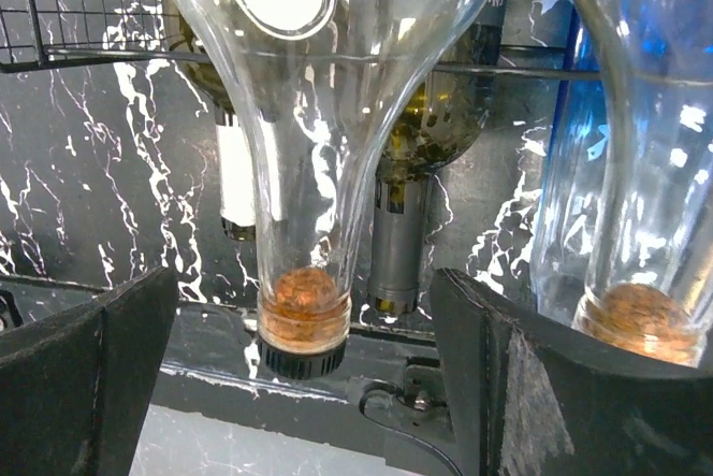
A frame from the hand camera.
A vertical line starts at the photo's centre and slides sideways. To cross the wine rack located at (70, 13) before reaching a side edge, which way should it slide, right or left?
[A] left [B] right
A
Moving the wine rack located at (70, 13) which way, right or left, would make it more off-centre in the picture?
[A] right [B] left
B
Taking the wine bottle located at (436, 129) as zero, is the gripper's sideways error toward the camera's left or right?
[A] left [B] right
A
